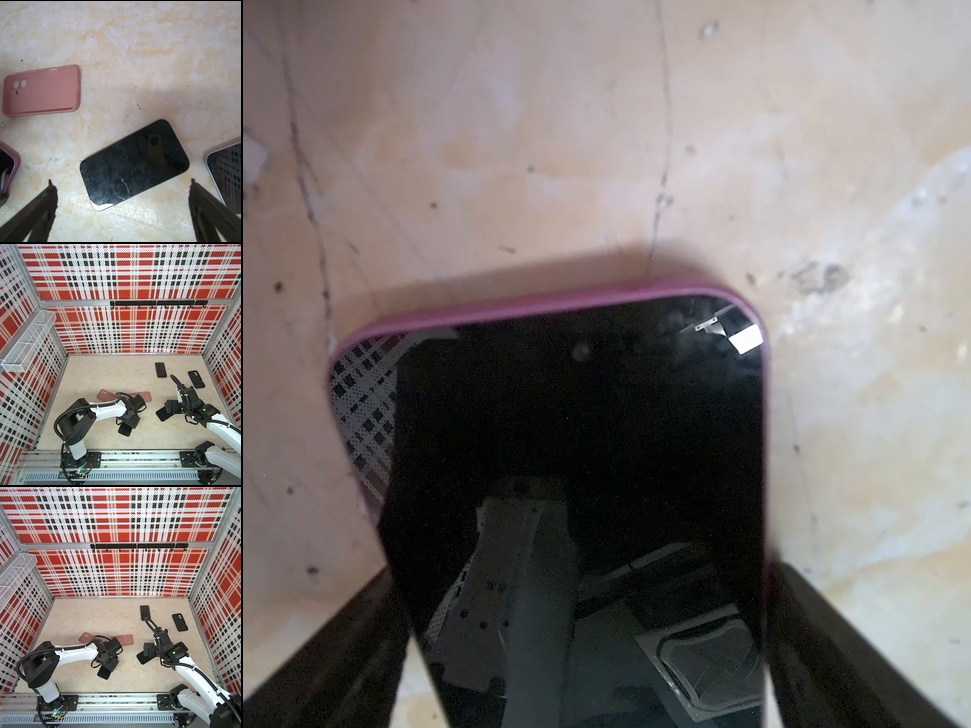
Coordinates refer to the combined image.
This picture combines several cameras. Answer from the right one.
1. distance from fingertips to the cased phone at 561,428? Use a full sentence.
The gap between the jaw tips and the cased phone at 561,428 is about 0.042 m.
